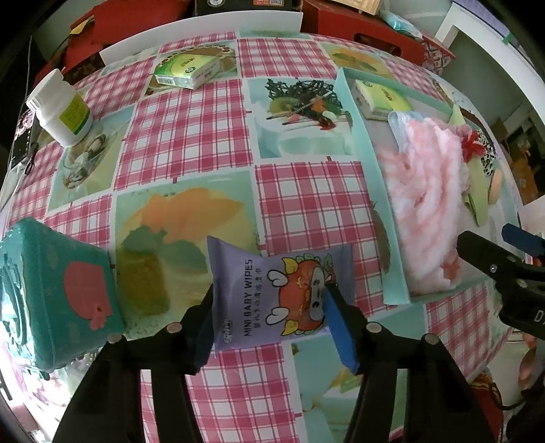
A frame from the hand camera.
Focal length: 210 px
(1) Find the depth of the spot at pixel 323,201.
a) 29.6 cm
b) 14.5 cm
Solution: b
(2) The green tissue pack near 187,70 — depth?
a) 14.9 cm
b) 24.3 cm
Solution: a
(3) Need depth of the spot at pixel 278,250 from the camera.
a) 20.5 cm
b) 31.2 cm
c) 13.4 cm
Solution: c
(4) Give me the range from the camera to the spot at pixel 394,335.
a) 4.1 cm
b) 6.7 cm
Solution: b
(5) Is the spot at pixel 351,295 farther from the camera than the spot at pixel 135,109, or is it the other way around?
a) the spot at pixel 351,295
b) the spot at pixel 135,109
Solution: b
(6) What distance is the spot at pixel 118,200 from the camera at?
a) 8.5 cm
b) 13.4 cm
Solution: b
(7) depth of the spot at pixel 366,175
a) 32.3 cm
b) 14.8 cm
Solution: b
